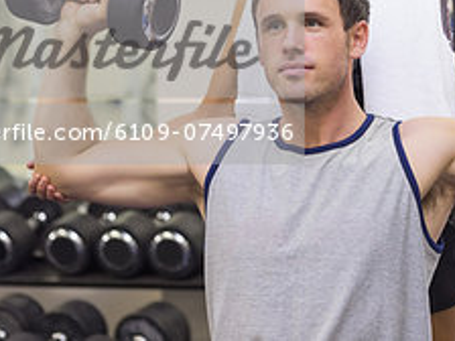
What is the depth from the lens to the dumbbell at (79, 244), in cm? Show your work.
Edge pixels: (102, 213), (61, 274)
Real span across the view ≈ 17.1 cm
Span in pixels = √((102 − 61)² + (274 − 213)²) = 73 px
Focal length ≈ 2480 px
Depth = focal length × real span / span in pixels = 2480 × 17.1 / 73 = 580.9 cm
